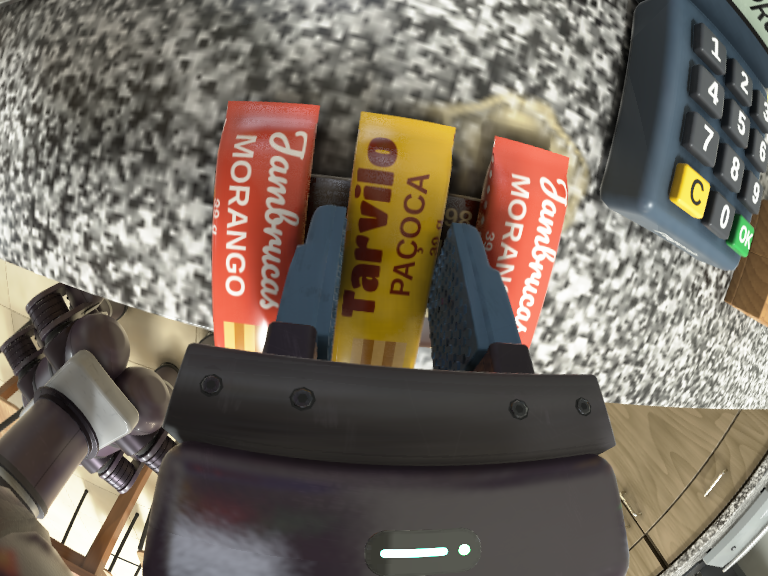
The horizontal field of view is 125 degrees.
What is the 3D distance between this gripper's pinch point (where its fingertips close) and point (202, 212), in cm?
8.8

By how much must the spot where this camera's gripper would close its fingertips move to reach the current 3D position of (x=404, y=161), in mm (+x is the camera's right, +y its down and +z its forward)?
(5, -32, -12)

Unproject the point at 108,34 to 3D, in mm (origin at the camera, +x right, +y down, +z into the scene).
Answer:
(-140, -129, 105)

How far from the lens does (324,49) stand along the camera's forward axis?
124 millimetres

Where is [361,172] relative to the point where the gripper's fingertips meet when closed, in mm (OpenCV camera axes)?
(-10, -28, -13)

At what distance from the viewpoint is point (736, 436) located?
536 millimetres

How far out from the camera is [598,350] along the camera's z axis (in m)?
0.185

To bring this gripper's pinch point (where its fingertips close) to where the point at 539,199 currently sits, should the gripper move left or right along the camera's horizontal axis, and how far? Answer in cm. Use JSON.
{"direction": "right", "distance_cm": 5.9}

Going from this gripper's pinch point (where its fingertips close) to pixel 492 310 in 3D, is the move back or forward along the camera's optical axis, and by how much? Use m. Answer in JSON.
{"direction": "back", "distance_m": 0.039}

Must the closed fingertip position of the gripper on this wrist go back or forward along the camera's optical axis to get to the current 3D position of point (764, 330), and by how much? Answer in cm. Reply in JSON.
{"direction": "forward", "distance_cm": 7.9}

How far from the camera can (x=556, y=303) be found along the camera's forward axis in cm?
17.1

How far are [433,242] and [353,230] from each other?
3.0cm

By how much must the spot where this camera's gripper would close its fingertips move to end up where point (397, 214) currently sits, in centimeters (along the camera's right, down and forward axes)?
(0.2, -1.4, -0.7)

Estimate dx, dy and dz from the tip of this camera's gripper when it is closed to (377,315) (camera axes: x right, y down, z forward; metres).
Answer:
(-0.005, 0.023, 0.005)

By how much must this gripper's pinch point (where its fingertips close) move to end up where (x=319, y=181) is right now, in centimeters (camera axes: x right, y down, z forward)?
(-2.8, -3.0, 0.3)

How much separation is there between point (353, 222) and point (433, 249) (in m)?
0.031

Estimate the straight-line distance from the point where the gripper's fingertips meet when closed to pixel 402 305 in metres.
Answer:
0.021

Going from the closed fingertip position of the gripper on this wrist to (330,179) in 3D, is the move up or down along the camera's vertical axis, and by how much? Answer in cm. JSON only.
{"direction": "up", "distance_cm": 3.0}

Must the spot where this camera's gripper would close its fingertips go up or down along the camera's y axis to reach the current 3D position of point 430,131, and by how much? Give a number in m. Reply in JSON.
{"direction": "up", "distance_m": 0.046}

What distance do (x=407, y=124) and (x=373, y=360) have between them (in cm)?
9.4
